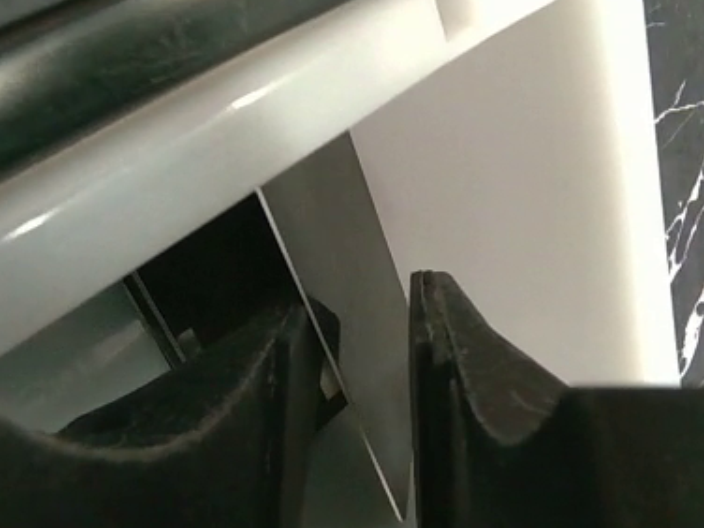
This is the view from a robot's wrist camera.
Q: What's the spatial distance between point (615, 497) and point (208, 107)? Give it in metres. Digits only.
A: 0.045
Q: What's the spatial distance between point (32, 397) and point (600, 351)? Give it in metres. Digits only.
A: 0.100
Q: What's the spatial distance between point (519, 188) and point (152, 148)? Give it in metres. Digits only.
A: 0.069
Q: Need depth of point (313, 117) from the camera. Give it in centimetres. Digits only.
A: 7.0
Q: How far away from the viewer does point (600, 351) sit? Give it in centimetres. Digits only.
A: 12.8
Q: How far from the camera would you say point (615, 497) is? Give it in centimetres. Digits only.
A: 3.6
